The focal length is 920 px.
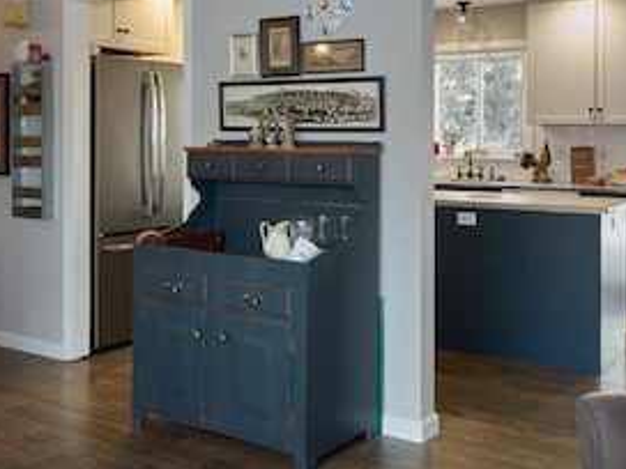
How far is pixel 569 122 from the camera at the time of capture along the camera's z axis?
25.0ft

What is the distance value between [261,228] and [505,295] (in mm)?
1912

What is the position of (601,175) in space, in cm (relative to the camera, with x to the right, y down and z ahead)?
(243, -49, 766)

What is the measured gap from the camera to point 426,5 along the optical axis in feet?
13.3

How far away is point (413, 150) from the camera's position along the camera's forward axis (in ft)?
13.3

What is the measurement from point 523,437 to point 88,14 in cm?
351

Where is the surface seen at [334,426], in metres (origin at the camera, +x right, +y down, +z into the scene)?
(0.09, 0.81, 3.82)

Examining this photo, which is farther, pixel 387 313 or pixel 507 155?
pixel 507 155

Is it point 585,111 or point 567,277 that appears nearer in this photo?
point 567,277

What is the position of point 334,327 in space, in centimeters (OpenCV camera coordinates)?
(9, 39, 380)

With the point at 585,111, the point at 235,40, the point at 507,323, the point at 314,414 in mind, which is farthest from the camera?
the point at 585,111

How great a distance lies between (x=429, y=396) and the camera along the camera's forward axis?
4.13 meters

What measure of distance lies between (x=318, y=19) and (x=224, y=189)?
0.98 metres

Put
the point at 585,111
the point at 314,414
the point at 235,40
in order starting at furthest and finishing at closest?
the point at 585,111 → the point at 235,40 → the point at 314,414

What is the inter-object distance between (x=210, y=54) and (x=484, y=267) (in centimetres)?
209

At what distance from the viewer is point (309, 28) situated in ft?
14.4

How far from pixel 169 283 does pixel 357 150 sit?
102 centimetres

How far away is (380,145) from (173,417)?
1.53m

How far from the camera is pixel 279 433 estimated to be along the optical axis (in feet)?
12.1

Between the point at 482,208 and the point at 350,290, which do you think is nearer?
the point at 350,290

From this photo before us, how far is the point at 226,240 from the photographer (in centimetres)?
469

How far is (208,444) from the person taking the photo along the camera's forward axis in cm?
399

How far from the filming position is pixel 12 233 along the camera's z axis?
5864 millimetres
